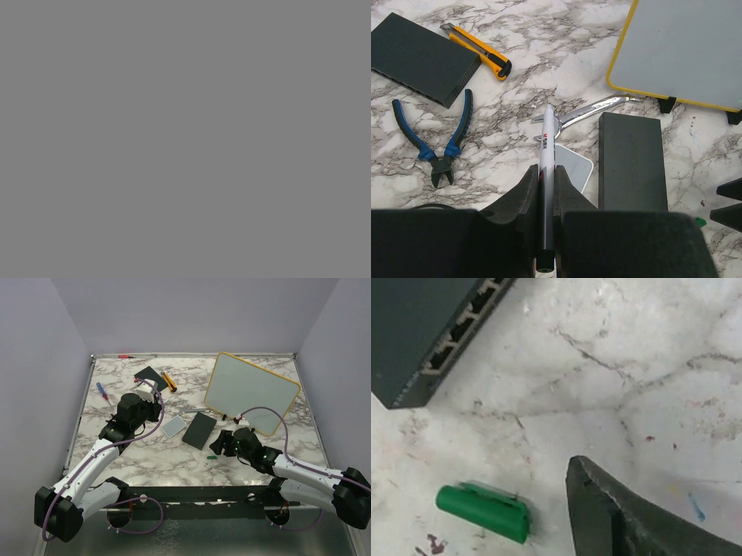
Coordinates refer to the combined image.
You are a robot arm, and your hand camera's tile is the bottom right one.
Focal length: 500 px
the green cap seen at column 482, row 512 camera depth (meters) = 0.201
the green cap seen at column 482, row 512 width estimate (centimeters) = 1.7
